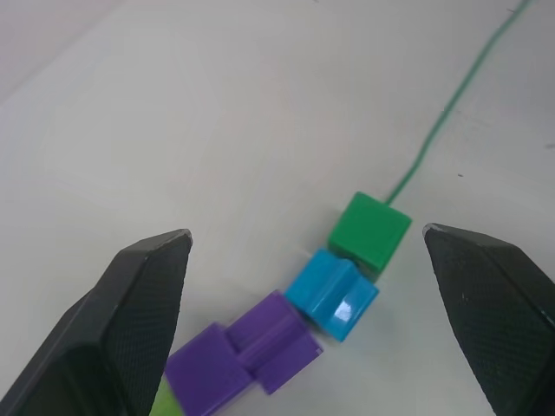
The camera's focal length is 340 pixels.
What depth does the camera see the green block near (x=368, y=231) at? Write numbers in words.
sixteen centimetres
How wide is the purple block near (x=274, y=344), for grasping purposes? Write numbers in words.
three centimetres
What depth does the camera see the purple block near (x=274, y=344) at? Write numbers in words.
fifteen centimetres
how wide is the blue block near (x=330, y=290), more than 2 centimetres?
yes
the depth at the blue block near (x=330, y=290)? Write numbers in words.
fifteen centimetres
